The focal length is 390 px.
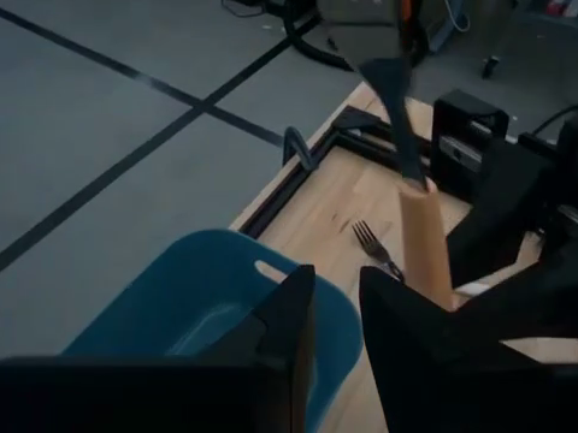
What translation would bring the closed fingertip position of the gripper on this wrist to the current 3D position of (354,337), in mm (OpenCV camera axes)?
(37, 77, 200)

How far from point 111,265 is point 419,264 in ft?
4.83

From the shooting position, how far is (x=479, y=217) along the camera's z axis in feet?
0.51

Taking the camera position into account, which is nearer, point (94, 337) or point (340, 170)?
point (94, 337)

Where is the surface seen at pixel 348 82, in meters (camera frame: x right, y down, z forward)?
(0.340, -0.763, 2.208)

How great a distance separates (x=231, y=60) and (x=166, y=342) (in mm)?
2198

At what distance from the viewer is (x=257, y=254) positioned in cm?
35.9

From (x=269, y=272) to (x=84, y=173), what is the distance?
1618mm

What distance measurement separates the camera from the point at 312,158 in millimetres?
556

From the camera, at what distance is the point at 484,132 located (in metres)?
0.19

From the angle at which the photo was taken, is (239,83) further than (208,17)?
No

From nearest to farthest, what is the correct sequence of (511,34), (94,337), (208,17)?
1. (94,337)
2. (511,34)
3. (208,17)

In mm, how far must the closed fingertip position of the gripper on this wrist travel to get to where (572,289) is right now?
84

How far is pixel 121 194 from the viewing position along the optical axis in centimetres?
164.5

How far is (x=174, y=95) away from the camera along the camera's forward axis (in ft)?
6.84

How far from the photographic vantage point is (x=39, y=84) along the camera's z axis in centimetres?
212.4

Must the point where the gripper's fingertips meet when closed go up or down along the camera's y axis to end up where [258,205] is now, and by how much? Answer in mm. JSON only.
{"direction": "up", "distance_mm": 35}

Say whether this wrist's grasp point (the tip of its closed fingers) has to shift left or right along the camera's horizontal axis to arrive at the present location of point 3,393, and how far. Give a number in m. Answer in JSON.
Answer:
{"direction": "left", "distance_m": 0.041}

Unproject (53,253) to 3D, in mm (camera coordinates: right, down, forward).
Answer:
(-859, 135, 1457)

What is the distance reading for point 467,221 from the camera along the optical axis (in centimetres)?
15.6

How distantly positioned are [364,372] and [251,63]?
2.21m

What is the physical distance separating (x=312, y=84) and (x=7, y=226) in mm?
1575

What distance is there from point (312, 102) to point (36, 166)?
1327mm

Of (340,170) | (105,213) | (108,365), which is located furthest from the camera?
(105,213)

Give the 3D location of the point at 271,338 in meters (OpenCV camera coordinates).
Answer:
(-0.003, 0.020, 0.065)

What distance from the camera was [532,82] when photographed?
2171 mm

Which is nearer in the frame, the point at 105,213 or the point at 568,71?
the point at 105,213
